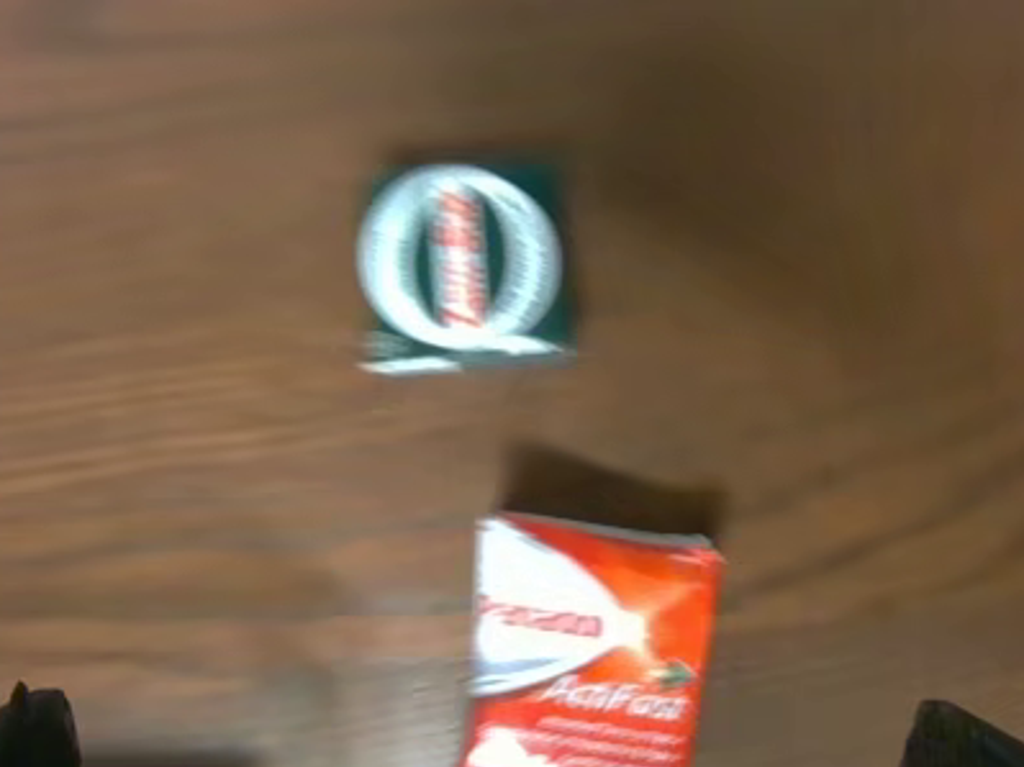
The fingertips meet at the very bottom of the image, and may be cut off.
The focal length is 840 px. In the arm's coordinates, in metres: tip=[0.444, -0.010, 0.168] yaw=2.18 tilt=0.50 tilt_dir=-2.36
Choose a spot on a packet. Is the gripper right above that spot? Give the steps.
Packet: at (594, 591)
Where the gripper would land: (538, 613)
Gap right in the image ≈ 0.015 m
Gap up in the image ≈ 0.006 m
Image right, in the arm's axes = (cos(yaw), sin(yaw)) = (cos(2.18), sin(2.18)) = (-0.572, 0.820)
Image up, in the arm's axes = (-sin(yaw), cos(yaw)) = (-0.820, -0.572)
Move = gap right × image right + gap up × image up = 0.015 × (-0.572, 0.820) + 0.006 × (-0.820, -0.572) = (-0.013, 0.009) m
New position = tip + move = (0.444, -0.010) + (-0.013, 0.009) = (0.431, -0.001) m
Length of the move = √((-0.013)² + 0.009²) = 0.016 m
Lined up (within 0.02 m)? 0.016 < 0.02, so yes
